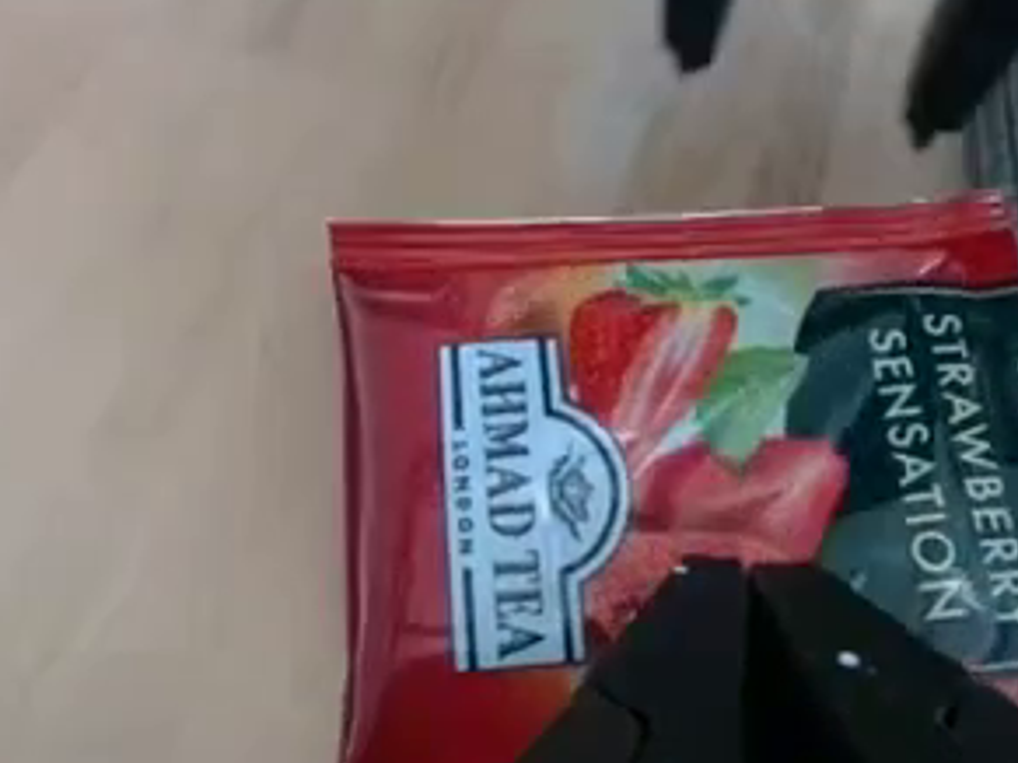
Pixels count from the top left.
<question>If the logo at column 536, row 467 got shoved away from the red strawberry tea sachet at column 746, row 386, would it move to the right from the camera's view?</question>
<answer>No</answer>
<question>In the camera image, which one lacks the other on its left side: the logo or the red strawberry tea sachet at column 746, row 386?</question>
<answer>The logo</answer>
